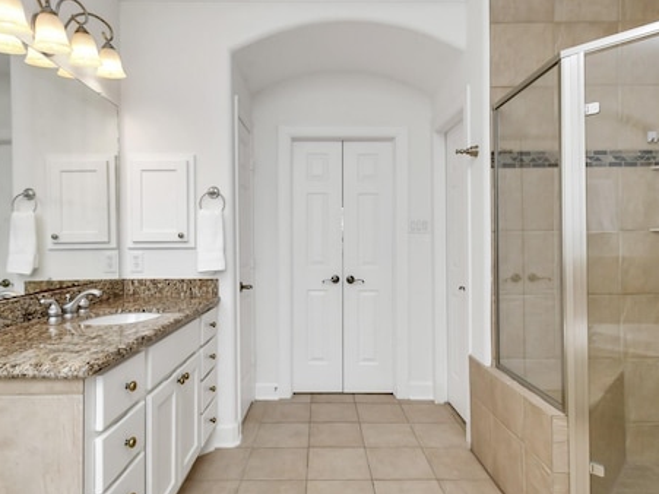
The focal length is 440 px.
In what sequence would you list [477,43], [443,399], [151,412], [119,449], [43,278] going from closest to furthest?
[119,449] < [151,412] < [43,278] < [477,43] < [443,399]

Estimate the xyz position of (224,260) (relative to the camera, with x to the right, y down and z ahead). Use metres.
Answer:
(-0.61, 0.08, 2.50)

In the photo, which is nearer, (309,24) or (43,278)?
(43,278)

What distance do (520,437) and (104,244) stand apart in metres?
2.24

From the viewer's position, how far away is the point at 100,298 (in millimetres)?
2266

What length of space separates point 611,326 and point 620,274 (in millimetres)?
219

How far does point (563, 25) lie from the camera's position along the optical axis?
2333 mm

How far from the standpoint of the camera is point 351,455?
2.45m

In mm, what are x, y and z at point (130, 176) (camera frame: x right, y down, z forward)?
(-1160, -414, 2518)

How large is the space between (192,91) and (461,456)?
2577 mm

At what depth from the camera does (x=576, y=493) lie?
1.67 meters

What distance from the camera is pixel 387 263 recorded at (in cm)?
338

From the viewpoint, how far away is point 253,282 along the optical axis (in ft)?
10.7

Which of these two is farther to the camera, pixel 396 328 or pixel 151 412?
pixel 396 328

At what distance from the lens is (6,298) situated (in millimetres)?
1628

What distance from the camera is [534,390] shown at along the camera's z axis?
1959 mm

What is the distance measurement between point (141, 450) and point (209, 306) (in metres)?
0.92

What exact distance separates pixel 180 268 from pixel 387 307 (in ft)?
5.26

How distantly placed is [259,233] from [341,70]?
1364 mm

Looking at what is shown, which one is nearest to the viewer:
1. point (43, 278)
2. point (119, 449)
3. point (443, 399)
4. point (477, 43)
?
point (119, 449)

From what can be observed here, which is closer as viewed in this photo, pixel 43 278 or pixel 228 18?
pixel 43 278

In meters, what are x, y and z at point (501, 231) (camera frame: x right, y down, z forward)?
(0.90, -0.08, 2.30)

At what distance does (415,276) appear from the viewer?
10.8 ft
